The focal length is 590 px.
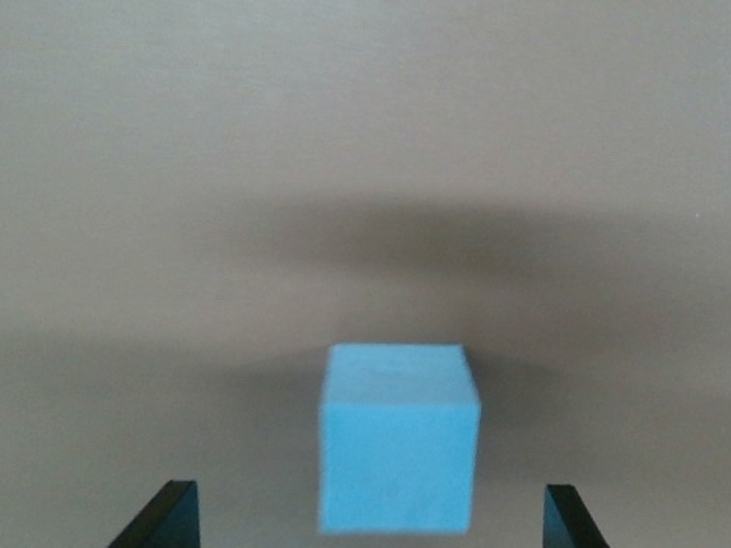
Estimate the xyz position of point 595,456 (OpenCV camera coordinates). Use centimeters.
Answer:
(11.3, 9.0, 28.1)

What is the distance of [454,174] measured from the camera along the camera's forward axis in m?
0.247

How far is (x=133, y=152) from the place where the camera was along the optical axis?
0.836 feet

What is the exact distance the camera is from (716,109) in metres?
0.235

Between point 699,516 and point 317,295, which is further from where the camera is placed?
point 699,516

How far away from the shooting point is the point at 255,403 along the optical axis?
0.287 metres

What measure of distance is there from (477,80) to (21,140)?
0.191 m

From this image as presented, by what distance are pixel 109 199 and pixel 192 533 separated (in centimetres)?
16.1

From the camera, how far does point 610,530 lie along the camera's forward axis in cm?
29.6

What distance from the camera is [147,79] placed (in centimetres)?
24.6

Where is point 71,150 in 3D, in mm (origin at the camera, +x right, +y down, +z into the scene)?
(-123, -52, 255)

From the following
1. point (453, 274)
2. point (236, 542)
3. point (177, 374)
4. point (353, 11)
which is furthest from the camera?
point (236, 542)

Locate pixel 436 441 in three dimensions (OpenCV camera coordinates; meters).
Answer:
(0.025, 0.059, 0.204)

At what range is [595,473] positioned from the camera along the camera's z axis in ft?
0.932

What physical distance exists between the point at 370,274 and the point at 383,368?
1.81 inches

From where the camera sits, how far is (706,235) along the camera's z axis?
0.811 feet

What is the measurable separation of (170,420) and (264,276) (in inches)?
3.48

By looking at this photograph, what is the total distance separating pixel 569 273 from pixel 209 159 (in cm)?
16.4

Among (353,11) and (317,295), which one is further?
(317,295)

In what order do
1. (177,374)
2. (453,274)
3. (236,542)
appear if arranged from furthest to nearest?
(236,542) > (177,374) > (453,274)

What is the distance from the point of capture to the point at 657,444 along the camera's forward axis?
276 millimetres

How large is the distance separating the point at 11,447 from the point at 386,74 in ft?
0.822

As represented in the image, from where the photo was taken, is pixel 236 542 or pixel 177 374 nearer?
pixel 177 374
